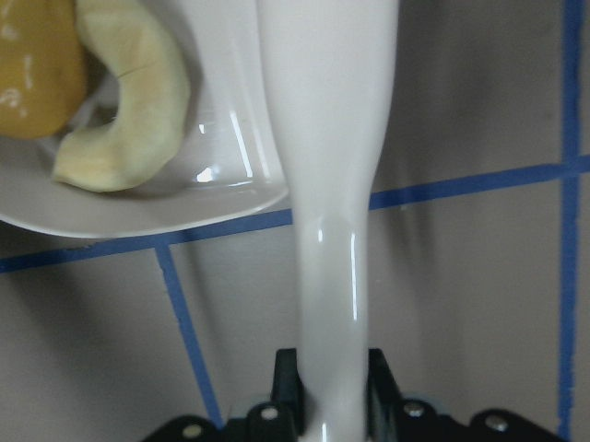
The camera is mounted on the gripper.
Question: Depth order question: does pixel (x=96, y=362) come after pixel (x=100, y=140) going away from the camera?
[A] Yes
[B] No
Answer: [A]

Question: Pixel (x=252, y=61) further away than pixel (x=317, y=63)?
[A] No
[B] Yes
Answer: [B]

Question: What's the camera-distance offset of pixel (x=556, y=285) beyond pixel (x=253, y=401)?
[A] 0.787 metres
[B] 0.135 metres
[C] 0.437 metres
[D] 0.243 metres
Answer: [B]

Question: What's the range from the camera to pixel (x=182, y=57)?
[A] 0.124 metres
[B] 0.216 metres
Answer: [B]

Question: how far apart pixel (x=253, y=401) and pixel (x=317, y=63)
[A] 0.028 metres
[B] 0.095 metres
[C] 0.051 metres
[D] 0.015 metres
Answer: [B]

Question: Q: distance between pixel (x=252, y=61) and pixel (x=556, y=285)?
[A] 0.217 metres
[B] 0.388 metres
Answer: [A]

